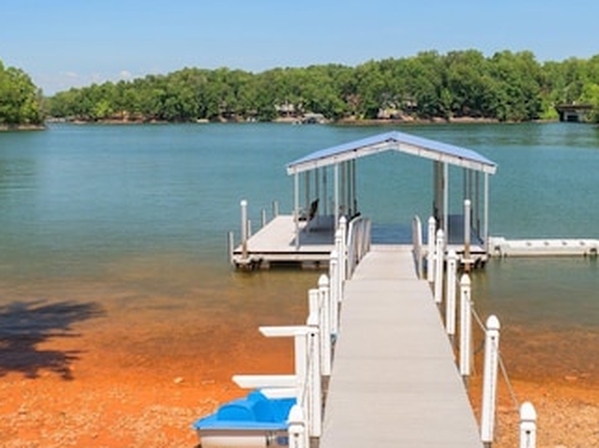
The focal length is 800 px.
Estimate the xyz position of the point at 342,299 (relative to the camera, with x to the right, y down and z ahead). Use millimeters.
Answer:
(742, 1274, 13553)

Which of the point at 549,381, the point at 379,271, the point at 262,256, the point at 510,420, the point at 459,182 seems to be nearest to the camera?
the point at 510,420

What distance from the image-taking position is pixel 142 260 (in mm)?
25776

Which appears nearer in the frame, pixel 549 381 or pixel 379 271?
pixel 549 381

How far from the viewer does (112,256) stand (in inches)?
1049

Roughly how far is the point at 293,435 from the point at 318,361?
260cm

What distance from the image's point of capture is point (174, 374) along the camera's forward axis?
1430cm

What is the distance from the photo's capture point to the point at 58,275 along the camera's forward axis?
23.9 metres

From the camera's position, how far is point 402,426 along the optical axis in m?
8.02

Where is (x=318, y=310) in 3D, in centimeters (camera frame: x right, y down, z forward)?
(23, 99, 917)

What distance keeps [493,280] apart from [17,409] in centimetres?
1318

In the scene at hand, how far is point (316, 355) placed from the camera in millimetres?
7904

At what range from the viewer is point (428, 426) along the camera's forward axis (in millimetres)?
7971

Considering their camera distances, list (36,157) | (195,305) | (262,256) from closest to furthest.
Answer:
(195,305) < (262,256) < (36,157)

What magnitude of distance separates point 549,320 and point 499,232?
12.7 meters

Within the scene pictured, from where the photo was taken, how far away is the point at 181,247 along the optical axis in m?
28.0

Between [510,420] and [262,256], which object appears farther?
[262,256]

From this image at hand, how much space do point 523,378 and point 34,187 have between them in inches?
1607

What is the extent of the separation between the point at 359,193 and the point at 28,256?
69.4ft

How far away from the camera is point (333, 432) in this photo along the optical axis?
313 inches

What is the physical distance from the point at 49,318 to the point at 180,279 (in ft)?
15.1

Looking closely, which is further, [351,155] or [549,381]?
[351,155]

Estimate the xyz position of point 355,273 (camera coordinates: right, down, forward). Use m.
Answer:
(1.14, 0.99, 16.01)
